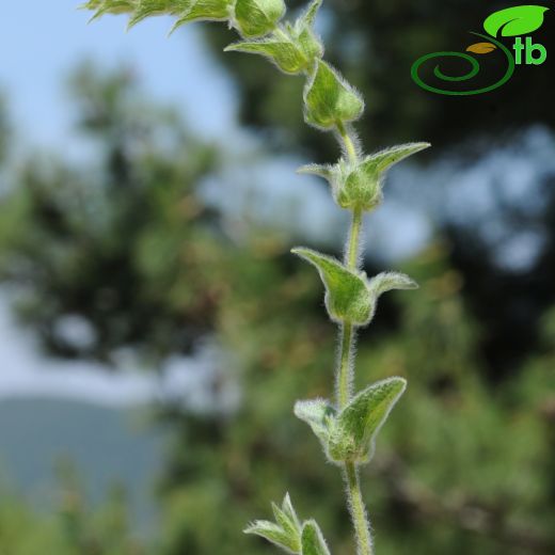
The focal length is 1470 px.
Give me the direct distance from the hairy green stem at (345, 364) to the plant stem at (347, 374). Answer in a sentence.
The hairy green stem at (345, 364) and the plant stem at (347, 374) are 0.2 centimeters apart.
Whats the length of the clasping leaf at (351, 288)
Answer in a sentence.
The length of the clasping leaf at (351, 288) is about 2.6 centimeters.
